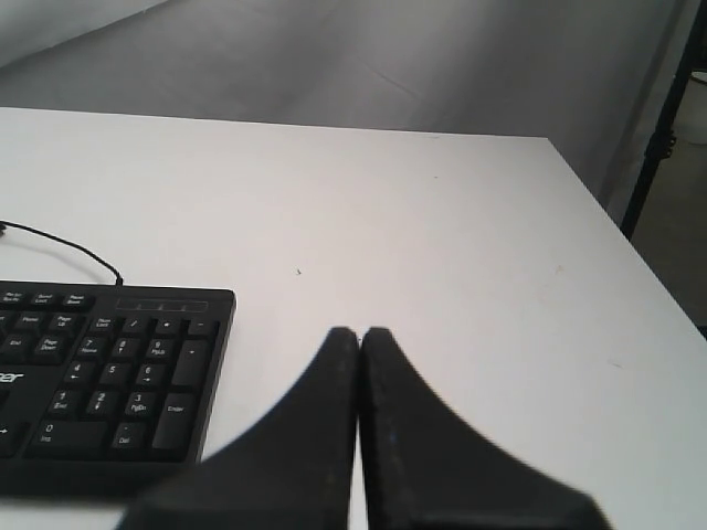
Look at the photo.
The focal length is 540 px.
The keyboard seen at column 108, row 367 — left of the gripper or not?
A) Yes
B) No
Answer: A
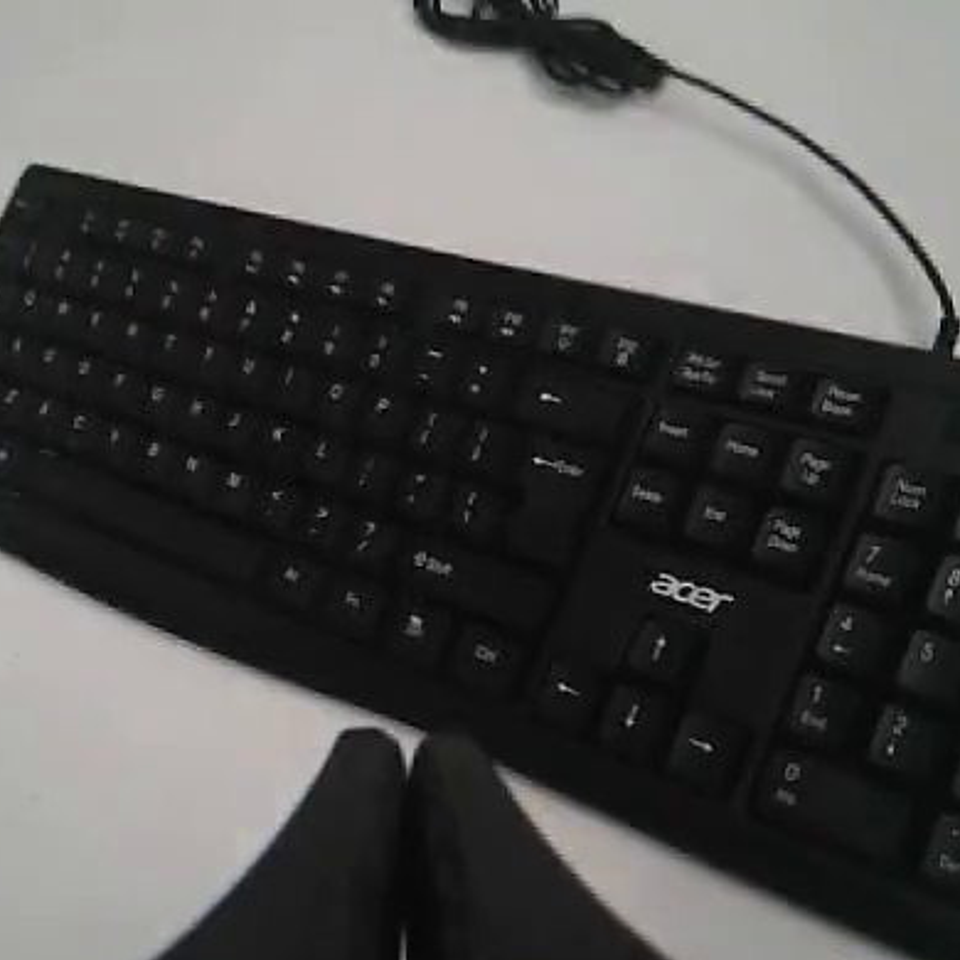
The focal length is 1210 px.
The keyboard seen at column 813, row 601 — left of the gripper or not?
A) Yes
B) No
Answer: B
